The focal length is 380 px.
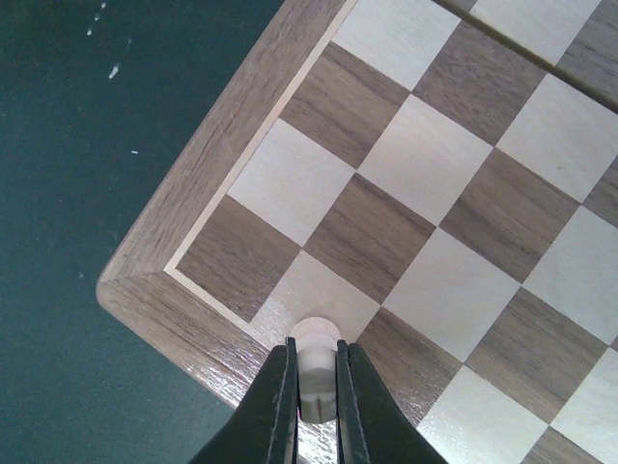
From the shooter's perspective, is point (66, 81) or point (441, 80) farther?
point (66, 81)

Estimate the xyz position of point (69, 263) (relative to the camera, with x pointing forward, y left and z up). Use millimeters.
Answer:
(155, 98, -12)

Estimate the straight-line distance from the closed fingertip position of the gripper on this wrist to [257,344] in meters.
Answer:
0.03

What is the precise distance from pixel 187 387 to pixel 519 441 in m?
0.12

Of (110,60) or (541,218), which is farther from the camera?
(110,60)

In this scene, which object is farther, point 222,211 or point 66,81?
point 66,81

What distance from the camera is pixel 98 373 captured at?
0.15 m

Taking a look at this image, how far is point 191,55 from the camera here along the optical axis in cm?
15.1

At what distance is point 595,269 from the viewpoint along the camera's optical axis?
0.365 feet

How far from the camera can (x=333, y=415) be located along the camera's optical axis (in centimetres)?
8.7

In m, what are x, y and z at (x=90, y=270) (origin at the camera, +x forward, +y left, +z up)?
(0.154, 0.088, -0.015)

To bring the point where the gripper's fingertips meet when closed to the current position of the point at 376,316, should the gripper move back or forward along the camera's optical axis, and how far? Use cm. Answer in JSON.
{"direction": "forward", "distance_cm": 2.3}

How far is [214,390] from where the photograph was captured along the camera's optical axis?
12.3 cm

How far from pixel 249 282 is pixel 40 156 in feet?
0.36

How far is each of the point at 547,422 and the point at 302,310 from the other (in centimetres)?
8.1

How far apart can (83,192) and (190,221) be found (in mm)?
63

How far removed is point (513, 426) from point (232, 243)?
0.10 metres

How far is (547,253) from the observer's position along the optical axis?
0.11 m

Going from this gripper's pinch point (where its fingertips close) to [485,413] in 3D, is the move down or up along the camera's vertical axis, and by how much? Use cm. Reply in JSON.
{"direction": "down", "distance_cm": 2.2}

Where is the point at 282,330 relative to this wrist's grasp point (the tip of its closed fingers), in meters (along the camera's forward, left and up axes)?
(0.026, 0.010, 0.002)

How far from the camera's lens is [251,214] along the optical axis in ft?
0.40

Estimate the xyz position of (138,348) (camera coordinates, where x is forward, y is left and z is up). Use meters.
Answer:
(0.151, 0.067, -0.046)

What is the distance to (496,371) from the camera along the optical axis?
11.4 cm

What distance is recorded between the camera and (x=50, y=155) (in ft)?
0.51

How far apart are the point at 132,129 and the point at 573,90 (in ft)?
0.51
